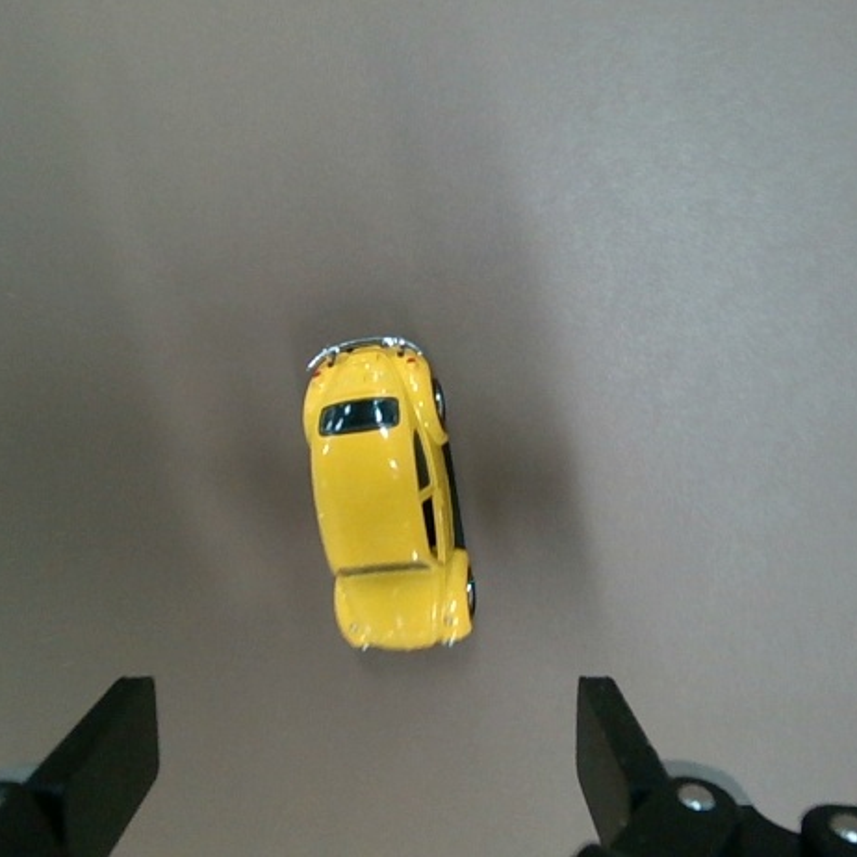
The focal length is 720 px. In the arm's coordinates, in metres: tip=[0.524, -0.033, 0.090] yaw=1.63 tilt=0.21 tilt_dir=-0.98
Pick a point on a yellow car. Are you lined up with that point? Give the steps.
Yellow car: at (384, 494)
Spot straight below the gripper: (420, 573)
Gap right in the picture ~ -0.009 m
Gap up in the picture ~ 0.028 m
Picture right, in the arm's axes = (cos(yaw), sin(yaw)) = (cos(1.63), sin(1.63)) = (-0.059, 0.998)
Picture up, in the arm's axes = (-sin(yaw), cos(yaw)) = (-0.998, -0.059)
Move = gap right * picture right + gap up * picture up = -0.009 * (-0.059, 0.998) + 0.028 * (-0.998, -0.059) = (-0.027, -0.011) m
New position = tip + move = (0.524, -0.033) + (-0.027, -0.011) = (0.497, -0.044) m
Distance to move = sqrt((-0.027)**2 + (-0.011)**2) = 0.029 m
Lined up (within 0.02 m)? 0.029 >= 0.02, so no
